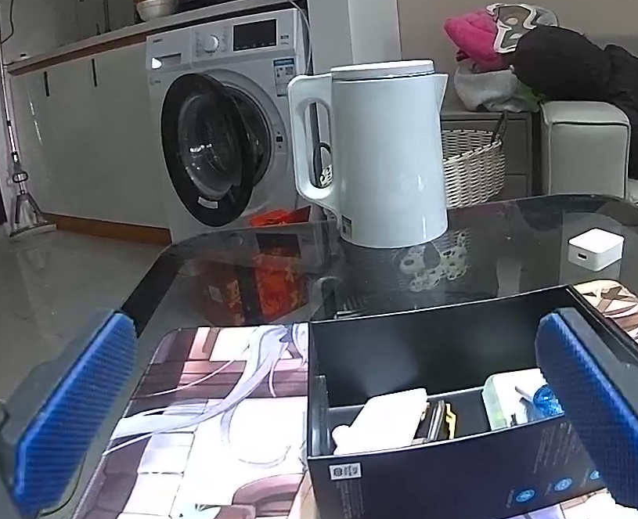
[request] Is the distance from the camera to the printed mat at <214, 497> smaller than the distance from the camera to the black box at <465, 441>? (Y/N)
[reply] N.
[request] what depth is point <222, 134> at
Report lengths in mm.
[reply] Somewhere near 1456 millimetres.
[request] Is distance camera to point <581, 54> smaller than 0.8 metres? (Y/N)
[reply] N.
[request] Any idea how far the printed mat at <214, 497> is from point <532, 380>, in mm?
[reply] Best guess: 207 millimetres.
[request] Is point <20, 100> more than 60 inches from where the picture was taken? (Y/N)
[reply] Y.
